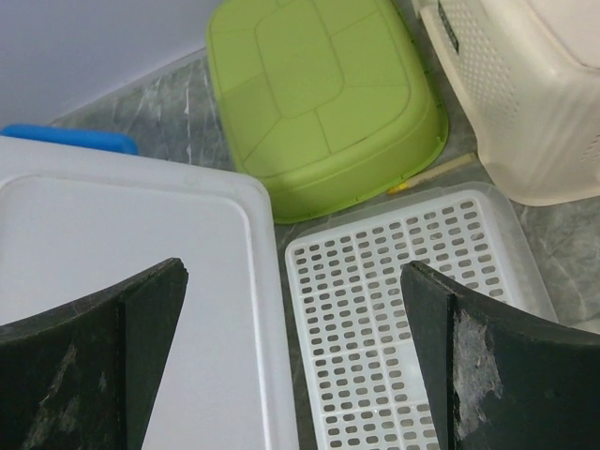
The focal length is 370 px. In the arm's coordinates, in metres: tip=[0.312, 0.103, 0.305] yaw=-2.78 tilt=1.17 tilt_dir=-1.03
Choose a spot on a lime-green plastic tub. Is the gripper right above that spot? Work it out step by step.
Lime-green plastic tub: at (332, 112)
Where the gripper would land: (388, 293)
Offset right in the picture ≈ -0.057 m
Offset up in the picture ≈ 0.201 m
Picture right, in the arm's axes = (cos(yaw), sin(yaw)) = (cos(-2.78), sin(-2.78)) = (-0.935, -0.354)
Picture up, in the arm's axes = (-sin(yaw), cos(yaw)) = (0.354, -0.935)
Move = offset right × picture right + offset up × picture up = -0.057 × (-0.935, -0.354) + 0.201 × (0.354, -0.935) = (0.124, -0.168) m
Goal = tip + move = (0.312, 0.103) + (0.124, -0.168) = (0.436, -0.065) m
Distance to move = √(0.124² + (-0.168)²) = 0.209 m
Lined up (within 0.02 m)? 0.209 ≥ 0.02, so no
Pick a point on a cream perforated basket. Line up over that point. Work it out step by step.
Cream perforated basket: at (519, 60)
Where the gripper would land: (388, 293)
Offset right in the picture ≈ 0.111 m
Offset up in the picture ≈ 0.149 m
Picture right, in the arm's axes = (cos(yaw), sin(yaw)) = (cos(-2.78), sin(-2.78)) = (-0.935, -0.354)
Picture up, in the arm's axes = (-sin(yaw), cos(yaw)) = (0.354, -0.935)
Move = offset right × picture right + offset up × picture up = 0.111 × (-0.935, -0.354) + 0.149 × (0.354, -0.935) = (-0.051, -0.179) m
Goal = tip + move = (0.312, 0.103) + (-0.051, -0.179) = (0.261, -0.076) m
Distance to move = √((-0.051)² + (-0.179)²) = 0.186 m
Lined up before moving (within 0.02 m)? 0.186 ≥ 0.02, so no
